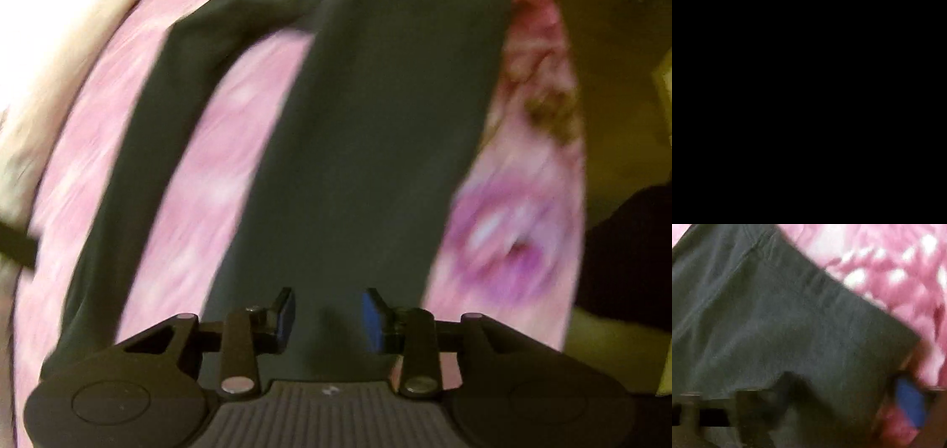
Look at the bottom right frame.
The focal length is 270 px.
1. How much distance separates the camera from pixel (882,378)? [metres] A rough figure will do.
0.13 metres
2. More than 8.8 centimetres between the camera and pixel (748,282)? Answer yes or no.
yes
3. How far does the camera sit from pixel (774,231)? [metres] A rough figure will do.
0.23 metres
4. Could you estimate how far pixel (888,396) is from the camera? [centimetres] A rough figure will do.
13 centimetres
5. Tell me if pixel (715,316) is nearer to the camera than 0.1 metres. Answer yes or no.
no
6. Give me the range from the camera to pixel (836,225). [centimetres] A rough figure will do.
21 centimetres
